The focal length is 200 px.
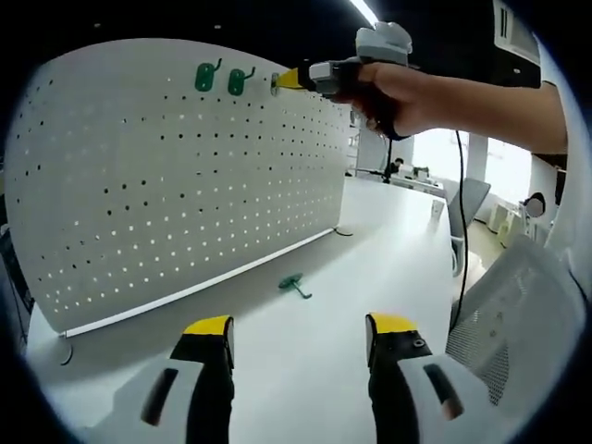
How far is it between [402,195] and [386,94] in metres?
1.275

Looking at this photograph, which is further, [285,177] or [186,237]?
[285,177]

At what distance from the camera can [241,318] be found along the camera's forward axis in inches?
9.38

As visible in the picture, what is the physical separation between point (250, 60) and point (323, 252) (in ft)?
1.329

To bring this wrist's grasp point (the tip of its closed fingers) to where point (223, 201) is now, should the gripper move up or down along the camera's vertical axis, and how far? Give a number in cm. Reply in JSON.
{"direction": "up", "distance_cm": 8.7}

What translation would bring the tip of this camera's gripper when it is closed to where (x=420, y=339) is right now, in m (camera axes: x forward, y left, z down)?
(-0.056, -0.061, 0.004)

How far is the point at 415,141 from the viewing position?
14.187 ft

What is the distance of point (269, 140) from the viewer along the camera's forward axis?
0.990ft

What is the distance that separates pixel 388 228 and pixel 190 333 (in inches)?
25.49

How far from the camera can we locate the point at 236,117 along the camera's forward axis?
0.242 meters

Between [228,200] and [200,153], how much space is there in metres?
0.086

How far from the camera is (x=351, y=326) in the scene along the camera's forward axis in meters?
0.237

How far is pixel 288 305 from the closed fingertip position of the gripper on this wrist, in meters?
0.163

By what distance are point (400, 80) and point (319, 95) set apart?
0.260 metres

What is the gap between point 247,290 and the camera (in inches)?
11.57

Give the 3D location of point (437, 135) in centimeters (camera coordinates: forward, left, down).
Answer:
(388.2, -378.1, -244.7)

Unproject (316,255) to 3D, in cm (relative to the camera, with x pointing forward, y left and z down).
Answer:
(41.8, -4.0, 6.4)

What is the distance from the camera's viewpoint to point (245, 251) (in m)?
0.336

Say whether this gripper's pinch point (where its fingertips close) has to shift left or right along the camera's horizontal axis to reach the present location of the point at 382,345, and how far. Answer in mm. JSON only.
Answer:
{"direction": "right", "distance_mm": 41}

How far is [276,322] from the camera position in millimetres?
240

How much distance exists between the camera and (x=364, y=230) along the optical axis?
1.877ft

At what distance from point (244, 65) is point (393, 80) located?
21.3 centimetres

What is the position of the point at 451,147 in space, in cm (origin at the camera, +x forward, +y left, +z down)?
(372.3, -411.0, -209.7)

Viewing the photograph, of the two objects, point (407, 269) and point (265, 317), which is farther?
point (407, 269)

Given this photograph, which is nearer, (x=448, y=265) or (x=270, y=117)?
(x=270, y=117)

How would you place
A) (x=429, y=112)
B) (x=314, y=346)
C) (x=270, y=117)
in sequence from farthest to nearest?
(x=270, y=117) → (x=314, y=346) → (x=429, y=112)

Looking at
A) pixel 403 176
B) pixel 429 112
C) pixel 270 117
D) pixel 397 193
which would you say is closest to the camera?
pixel 429 112
